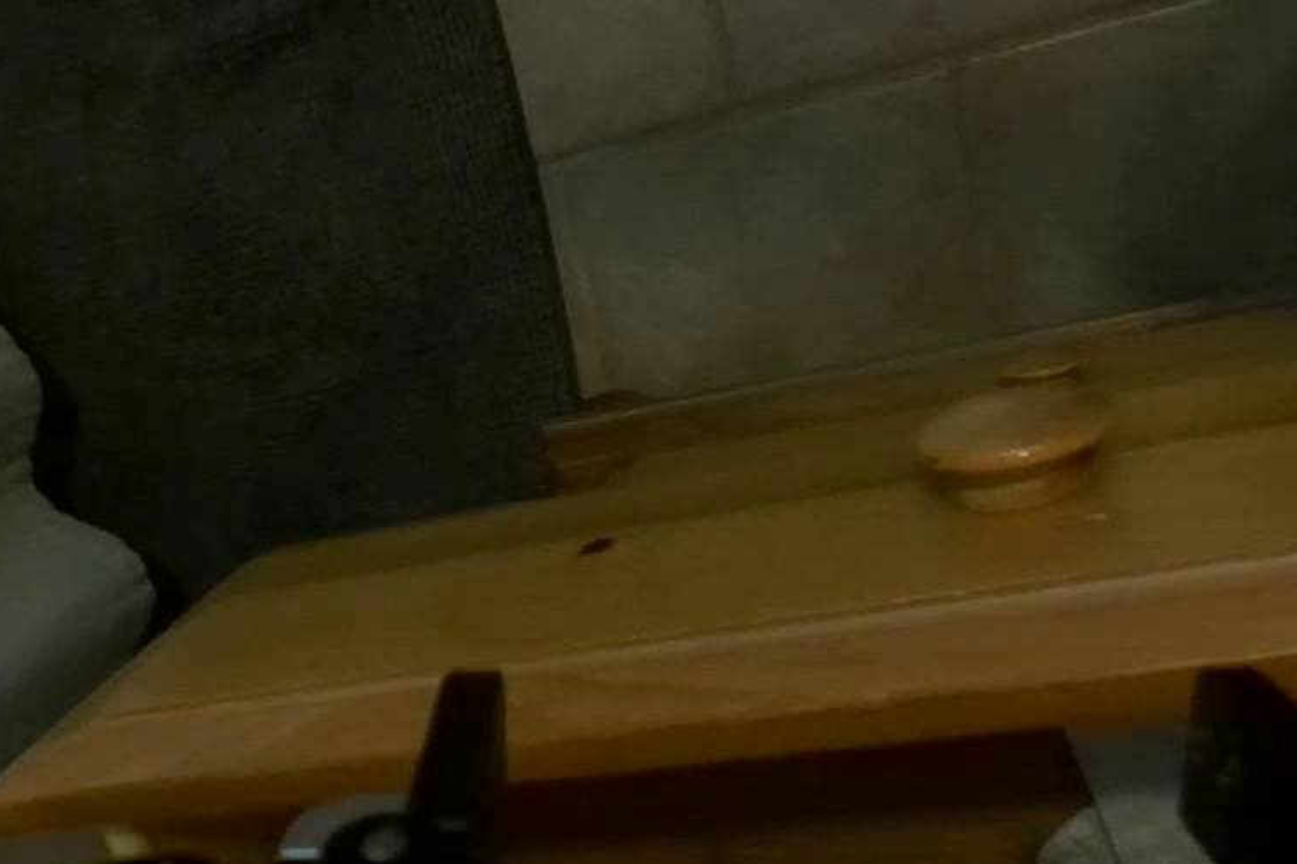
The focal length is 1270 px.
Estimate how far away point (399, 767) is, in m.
0.28
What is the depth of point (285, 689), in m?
0.32
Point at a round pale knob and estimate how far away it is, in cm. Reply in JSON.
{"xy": [1010, 443], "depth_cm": 28.2}
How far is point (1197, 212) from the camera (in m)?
0.85
